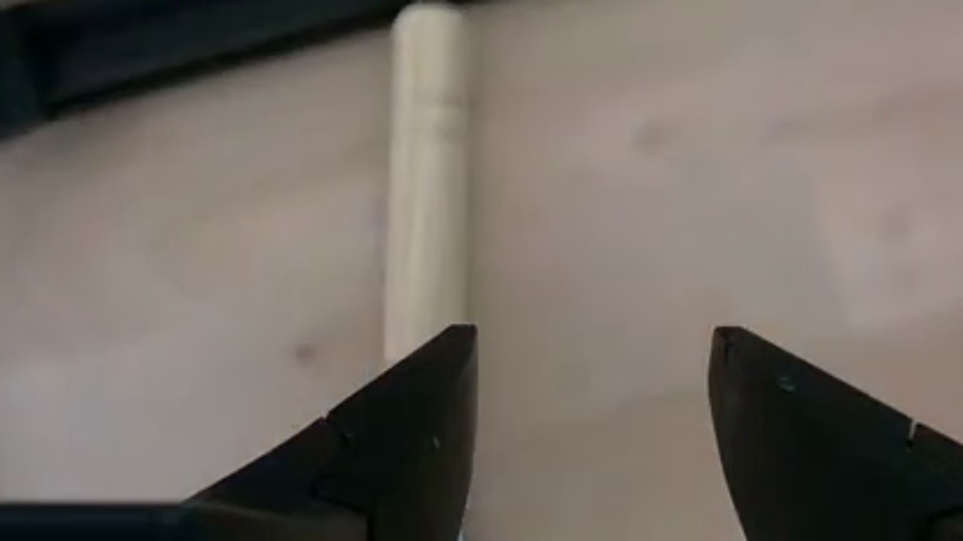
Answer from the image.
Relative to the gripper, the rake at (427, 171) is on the left.
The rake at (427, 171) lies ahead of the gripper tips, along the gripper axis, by 6 centimetres.
